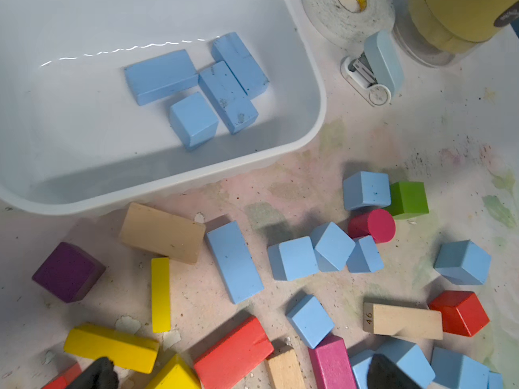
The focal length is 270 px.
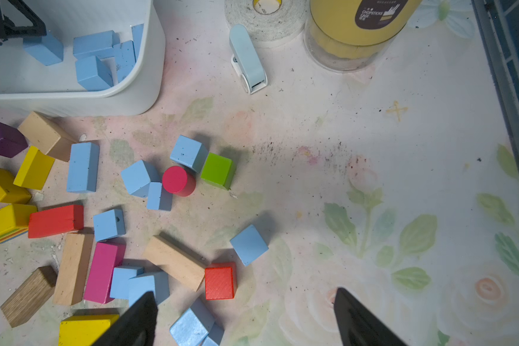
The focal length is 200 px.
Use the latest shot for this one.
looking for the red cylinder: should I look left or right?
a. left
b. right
a
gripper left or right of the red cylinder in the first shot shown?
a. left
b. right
a
